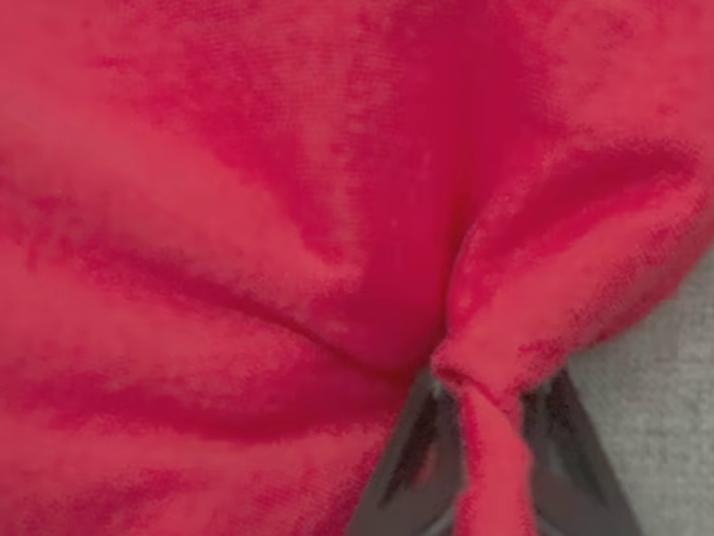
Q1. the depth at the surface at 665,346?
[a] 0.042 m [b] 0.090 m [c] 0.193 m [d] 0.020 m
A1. b

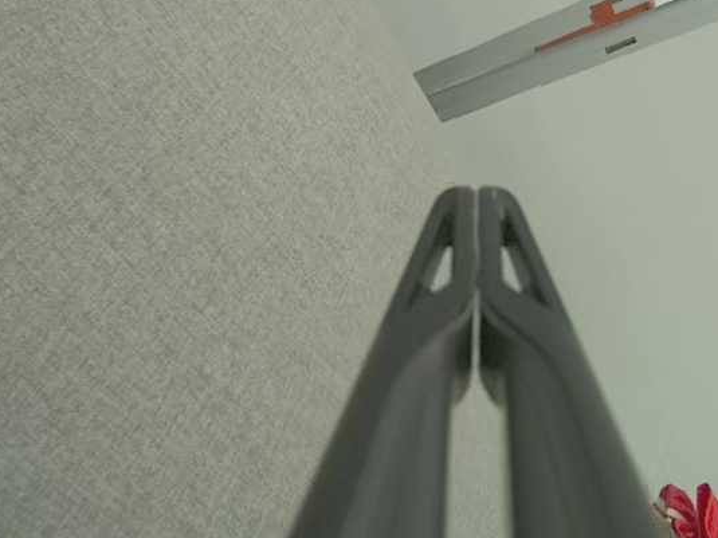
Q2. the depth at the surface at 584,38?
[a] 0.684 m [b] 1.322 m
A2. a

